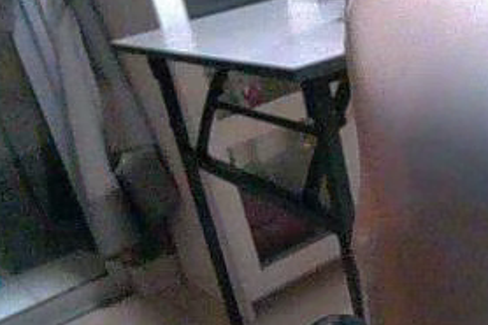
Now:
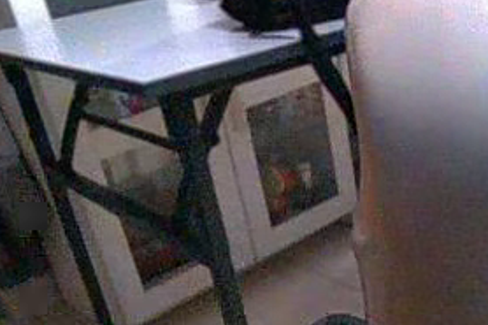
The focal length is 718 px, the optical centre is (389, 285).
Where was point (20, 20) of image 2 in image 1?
[163, 22]
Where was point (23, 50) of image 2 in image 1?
[172, 47]
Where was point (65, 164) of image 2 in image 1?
[201, 149]
